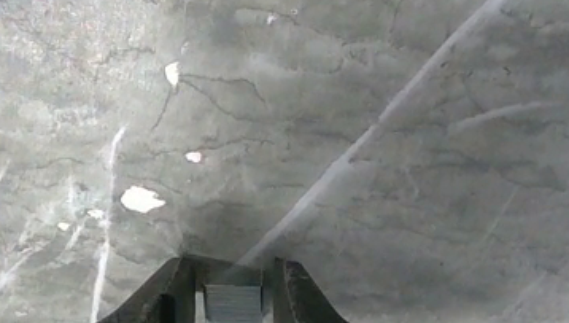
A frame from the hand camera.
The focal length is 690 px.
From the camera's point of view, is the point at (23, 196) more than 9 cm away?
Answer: yes
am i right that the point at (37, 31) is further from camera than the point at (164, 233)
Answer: no
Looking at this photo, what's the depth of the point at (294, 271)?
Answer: ~13.4 cm
